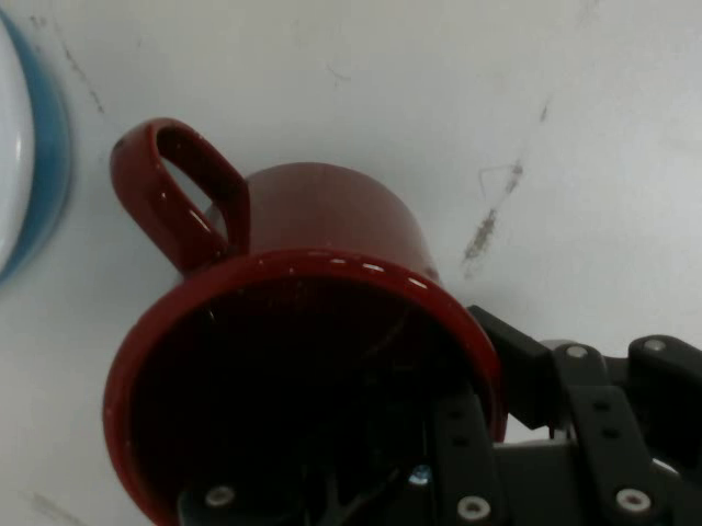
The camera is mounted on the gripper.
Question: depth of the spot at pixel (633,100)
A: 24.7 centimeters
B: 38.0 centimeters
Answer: A

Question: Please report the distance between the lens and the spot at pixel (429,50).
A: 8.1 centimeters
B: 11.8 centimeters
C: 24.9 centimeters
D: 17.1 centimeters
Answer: C

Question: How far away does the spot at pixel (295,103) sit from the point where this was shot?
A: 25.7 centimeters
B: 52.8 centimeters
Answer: A

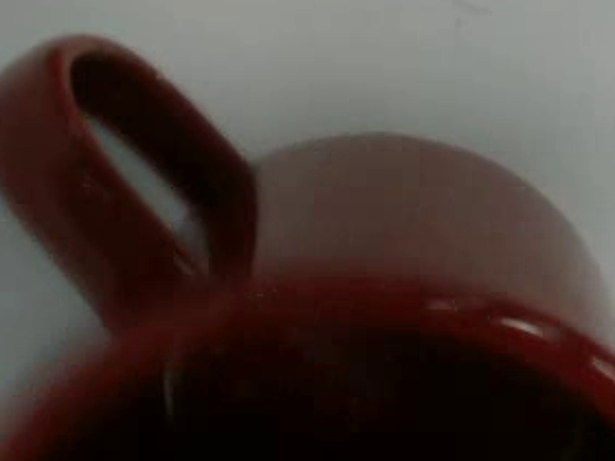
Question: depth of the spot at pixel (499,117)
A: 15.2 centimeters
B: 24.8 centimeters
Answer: B

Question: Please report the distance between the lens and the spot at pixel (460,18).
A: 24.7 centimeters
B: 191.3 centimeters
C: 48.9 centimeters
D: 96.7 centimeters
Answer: A

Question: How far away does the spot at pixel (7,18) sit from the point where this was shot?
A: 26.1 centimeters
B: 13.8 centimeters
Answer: A

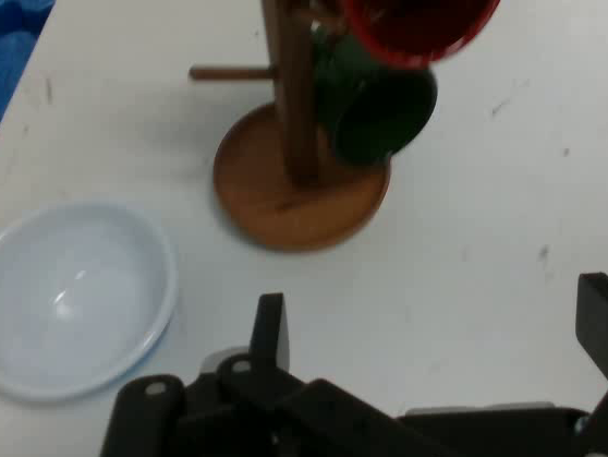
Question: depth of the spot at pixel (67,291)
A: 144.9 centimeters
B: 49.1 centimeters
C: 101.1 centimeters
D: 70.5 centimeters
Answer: B

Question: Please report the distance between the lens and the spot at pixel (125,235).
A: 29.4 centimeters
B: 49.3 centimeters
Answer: B

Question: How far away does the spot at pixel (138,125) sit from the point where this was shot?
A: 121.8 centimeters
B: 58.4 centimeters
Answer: B

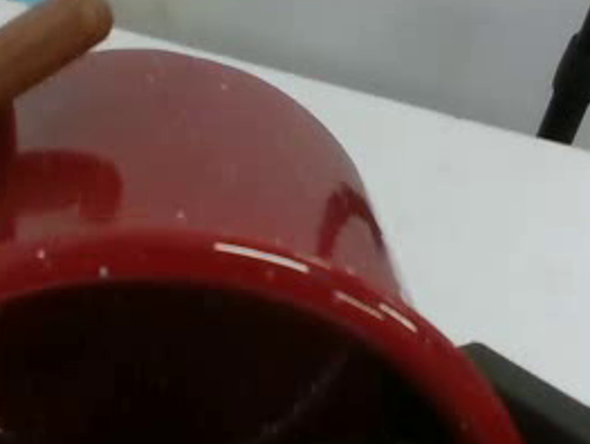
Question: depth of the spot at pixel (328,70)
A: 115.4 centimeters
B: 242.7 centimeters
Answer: A

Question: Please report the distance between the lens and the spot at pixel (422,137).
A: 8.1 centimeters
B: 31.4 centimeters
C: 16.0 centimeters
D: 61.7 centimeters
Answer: D

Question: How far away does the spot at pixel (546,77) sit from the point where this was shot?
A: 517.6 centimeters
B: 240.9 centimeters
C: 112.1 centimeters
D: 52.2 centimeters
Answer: C

